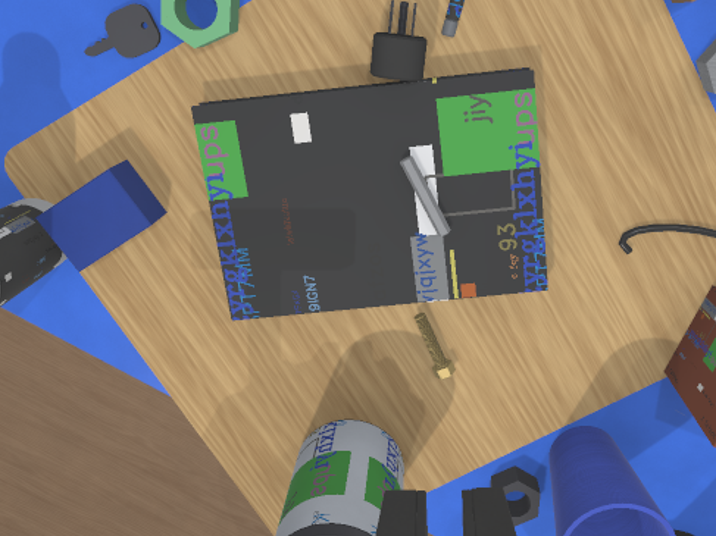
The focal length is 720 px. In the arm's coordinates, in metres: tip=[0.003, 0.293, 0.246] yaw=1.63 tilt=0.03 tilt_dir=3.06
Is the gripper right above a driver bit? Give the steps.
Driver bit: pixel (425, 196)
Going straight down, the gripper lands at: (431, 189)
Offset right in the image ≈ -0.004 m
Offset up in the image ≈ -0.002 m
Image right, in the arm's axes = (cos(yaw), sin(yaw)) = (cos(1.63), sin(1.63)) = (-0.059, 0.998)
Image up, in the arm's axes = (-sin(yaw), cos(yaw)) = (-0.998, -0.059)
Move = offset right * image right + offset up * image up = -0.004 * (-0.059, 0.998) + (-0.002) * (-0.998, -0.059) = (0.002, -0.004) m
New position = tip + move = (0.003, 0.293) + (0.002, -0.004) = (0.005, 0.289) m
Length of the move = sqrt(0.002^2 + (-0.004)^2) = 0.004 m
Lined up (within 0.02 m)? 0.004 < 0.02, so yes
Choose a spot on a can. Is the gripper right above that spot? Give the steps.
Can: pixel (338, 489)
Going straight down, the gripper lands at: (431, 189)
Offset right in the image ≈ -0.060 m
Offset up in the image ≈ -0.162 m
Image right, in the arm's axes = (cos(yaw), sin(yaw)) = (cos(1.63), sin(1.63)) = (-0.059, 0.998)
Image up, in the arm's axes = (-sin(yaw), cos(yaw)) = (-0.998, -0.059)
Move = offset right * image right + offset up * image up = -0.060 * (-0.059, 0.998) + (-0.162) * (-0.998, -0.059) = (0.165, -0.050) m
New position = tip + move = (0.003, 0.293) + (0.165, -0.050) = (0.168, 0.243) m
Length of the move = sqrt(0.165^2 + (-0.050)^2) = 0.172 m
Lined up (within 0.02 m)? 0.172 >= 0.02, so no
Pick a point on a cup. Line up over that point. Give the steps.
Cup: pixel (600, 486)
Going straight down, the gripper lands at: (431, 189)
Offset right in the image ≈ 0.092 m
Offset up in the image ≈ -0.167 m
Image right, in the arm's axes = (cos(yaw), sin(yaw)) = (cos(1.63), sin(1.63)) = (-0.059, 0.998)
Image up, in the arm's axes = (-sin(yaw), cos(yaw)) = (-0.998, -0.059)
Move = offset right * image right + offset up * image up = 0.092 * (-0.059, 0.998) + (-0.167) * (-0.998, -0.059) = (0.161, 0.102) m
New position = tip + move = (0.003, 0.293) + (0.161, 0.102) = (0.164, 0.395) m
Length of the move = sqrt(0.161^2 + 0.102^2) = 0.191 m
Lined up before moving (within 0.02 m)? 0.191 >= 0.02, so no
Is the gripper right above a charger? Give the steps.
Charger: pixel (399, 50)
Going straight down, the gripper lands at: (431, 189)
Offset right in the image ≈ -0.015 m
Offset up in the image ≈ 0.084 m
Image right, in the arm's axes = (cos(yaw), sin(yaw)) = (cos(1.63), sin(1.63)) = (-0.059, 0.998)
Image up, in the arm's axes = (-sin(yaw), cos(yaw)) = (-0.998, -0.059)
Move = offset right * image right + offset up * image up = -0.015 * (-0.059, 0.998) + 0.084 * (-0.998, -0.059) = (-0.083, -0.020) m
New position = tip + move = (0.003, 0.293) + (-0.083, -0.020) = (-0.080, 0.273) m
Length of the move = sqrt((-0.083)^2 + (-0.020)^2) = 0.085 m
Lined up (within 0.02 m)? 0.085 >= 0.02, so no
